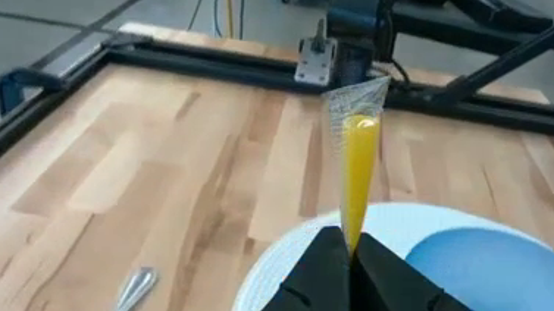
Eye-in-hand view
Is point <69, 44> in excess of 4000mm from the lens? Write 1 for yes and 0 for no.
0
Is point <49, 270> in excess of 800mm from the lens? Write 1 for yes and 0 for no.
0
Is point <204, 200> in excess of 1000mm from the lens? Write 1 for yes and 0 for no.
0
